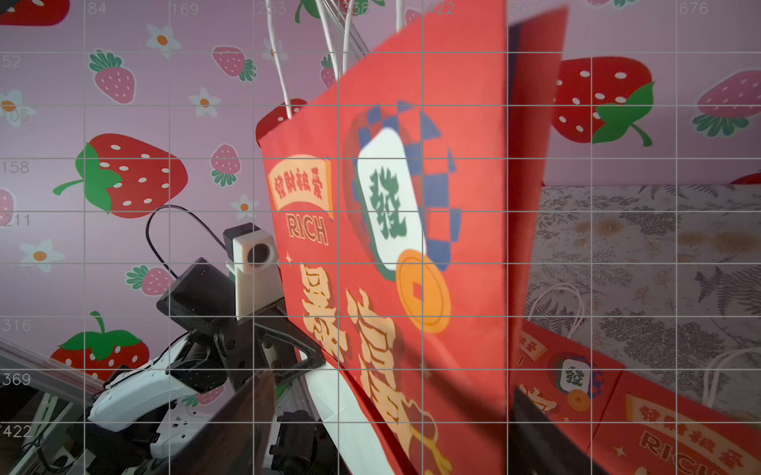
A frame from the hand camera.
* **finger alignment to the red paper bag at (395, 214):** right by 0.6 centimeters, then up by 5.3 centimeters
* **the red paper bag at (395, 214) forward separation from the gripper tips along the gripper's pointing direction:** 2.0 centimeters
